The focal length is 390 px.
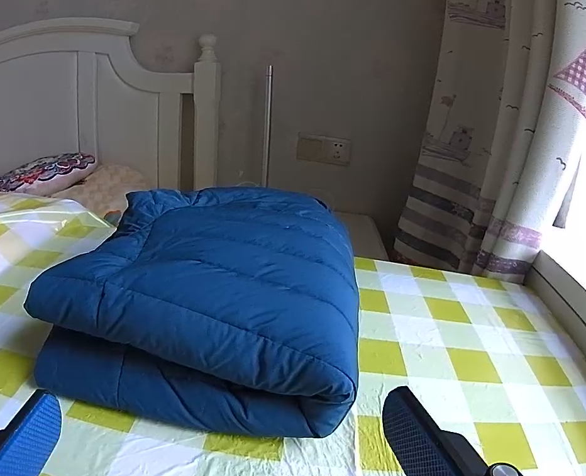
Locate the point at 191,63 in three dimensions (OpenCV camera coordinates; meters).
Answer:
(-0.307, -0.582, 1.157)

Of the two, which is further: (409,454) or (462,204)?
(462,204)

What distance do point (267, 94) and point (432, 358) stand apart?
0.970 meters

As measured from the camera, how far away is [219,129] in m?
1.232

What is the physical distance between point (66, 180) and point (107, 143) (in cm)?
28.2

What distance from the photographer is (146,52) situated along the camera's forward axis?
114.4 cm

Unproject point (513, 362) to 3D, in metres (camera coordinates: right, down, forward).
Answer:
(0.266, 0.133, 0.388)

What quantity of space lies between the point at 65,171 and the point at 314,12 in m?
0.913

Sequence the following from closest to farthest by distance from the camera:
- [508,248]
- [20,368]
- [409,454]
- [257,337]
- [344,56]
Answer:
[409,454], [257,337], [20,368], [508,248], [344,56]

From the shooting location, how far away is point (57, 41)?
108.2 cm

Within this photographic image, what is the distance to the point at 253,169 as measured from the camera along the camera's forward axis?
4.175 feet

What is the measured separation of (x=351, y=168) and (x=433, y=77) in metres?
0.424

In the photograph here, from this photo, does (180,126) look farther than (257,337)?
Yes

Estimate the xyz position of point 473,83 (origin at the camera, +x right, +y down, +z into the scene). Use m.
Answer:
(0.459, -0.390, 0.844)

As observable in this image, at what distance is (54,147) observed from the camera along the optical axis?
4.030 feet

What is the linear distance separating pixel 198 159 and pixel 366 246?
0.603m

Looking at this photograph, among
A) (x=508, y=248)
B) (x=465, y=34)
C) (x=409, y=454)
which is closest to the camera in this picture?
(x=409, y=454)

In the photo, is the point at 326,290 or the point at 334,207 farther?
the point at 334,207

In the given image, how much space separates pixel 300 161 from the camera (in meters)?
1.260

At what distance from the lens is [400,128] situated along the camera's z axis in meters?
1.209

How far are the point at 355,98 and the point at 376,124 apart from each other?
10.8cm

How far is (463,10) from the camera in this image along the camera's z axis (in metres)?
0.828

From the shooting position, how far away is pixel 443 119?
3.017 feet
